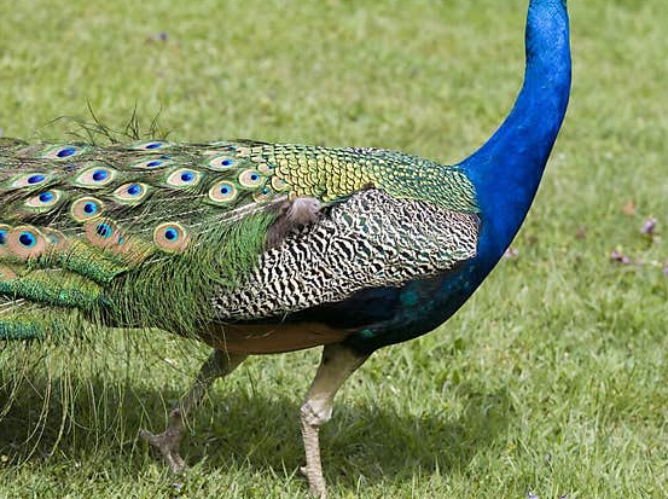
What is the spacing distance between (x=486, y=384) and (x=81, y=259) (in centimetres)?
201

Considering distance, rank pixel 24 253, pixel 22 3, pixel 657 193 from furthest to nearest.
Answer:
pixel 22 3 > pixel 657 193 > pixel 24 253

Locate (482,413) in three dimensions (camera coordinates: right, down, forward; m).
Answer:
(0.57, 0.63, 4.70)

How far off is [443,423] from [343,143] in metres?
2.85

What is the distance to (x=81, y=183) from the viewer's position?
3674 mm

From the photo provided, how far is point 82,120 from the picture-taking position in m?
6.76

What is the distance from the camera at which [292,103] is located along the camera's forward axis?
7.53 metres

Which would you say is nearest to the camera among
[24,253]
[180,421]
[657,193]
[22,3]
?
[24,253]

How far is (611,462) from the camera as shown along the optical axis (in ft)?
14.5

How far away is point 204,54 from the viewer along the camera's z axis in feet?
26.5

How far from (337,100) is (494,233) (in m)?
3.94

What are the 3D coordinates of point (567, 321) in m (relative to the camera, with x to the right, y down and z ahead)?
(1.03, 0.32, 5.48)

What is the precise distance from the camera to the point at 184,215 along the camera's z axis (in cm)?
364

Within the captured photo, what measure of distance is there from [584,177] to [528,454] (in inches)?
120

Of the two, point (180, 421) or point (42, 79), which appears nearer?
point (180, 421)

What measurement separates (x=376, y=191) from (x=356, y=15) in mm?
5788

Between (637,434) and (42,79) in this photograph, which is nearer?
(637,434)

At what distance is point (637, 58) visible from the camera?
9.53 metres

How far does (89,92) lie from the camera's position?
7219mm

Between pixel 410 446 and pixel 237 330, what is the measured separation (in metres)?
1.03

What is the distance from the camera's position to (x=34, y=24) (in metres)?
8.01

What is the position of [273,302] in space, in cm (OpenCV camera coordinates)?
(-18, 16, 359)

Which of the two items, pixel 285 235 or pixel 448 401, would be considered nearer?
pixel 285 235
